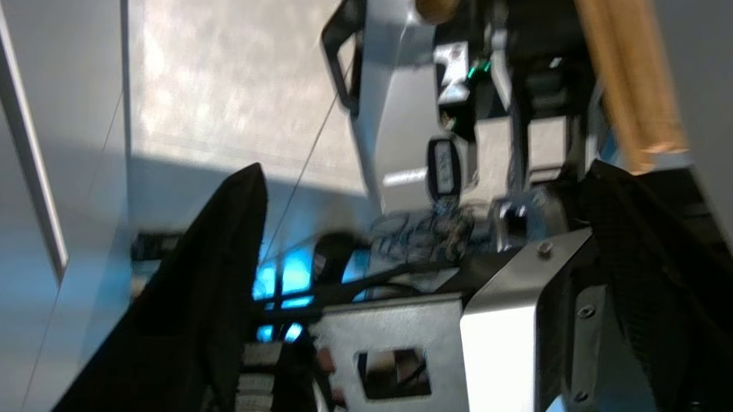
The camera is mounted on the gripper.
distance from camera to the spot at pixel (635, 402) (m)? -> 0.337 m
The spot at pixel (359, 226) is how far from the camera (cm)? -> 140.6 cm
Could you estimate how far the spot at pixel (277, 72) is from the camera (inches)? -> 37.0 in
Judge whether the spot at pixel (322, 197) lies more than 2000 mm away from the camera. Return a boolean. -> false
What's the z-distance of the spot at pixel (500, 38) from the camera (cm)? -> 61.5 cm
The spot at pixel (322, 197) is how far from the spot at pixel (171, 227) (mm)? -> 429 mm
